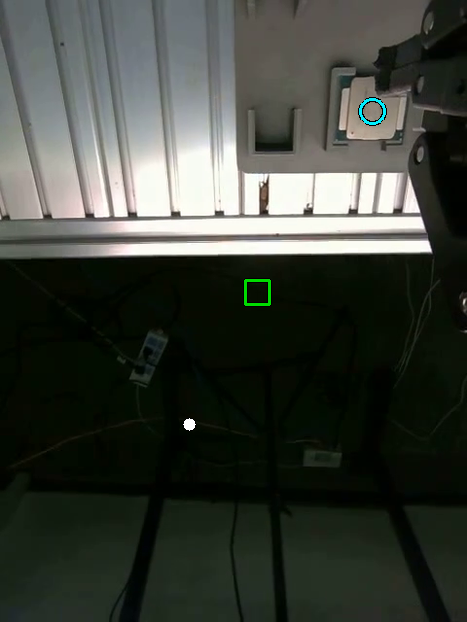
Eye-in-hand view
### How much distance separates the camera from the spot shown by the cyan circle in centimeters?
27

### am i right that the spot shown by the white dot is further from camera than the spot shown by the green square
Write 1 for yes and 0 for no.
1

